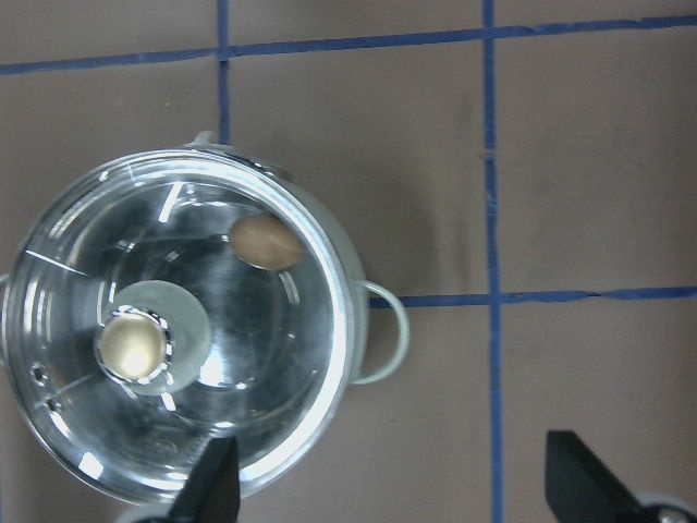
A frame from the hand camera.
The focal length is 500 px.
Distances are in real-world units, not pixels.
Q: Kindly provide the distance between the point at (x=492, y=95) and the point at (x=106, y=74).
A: 14.2 inches
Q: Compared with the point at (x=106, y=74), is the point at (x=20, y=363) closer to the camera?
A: Yep
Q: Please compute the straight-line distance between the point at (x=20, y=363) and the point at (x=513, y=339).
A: 15.3 inches
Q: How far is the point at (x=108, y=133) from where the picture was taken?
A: 18.8 inches
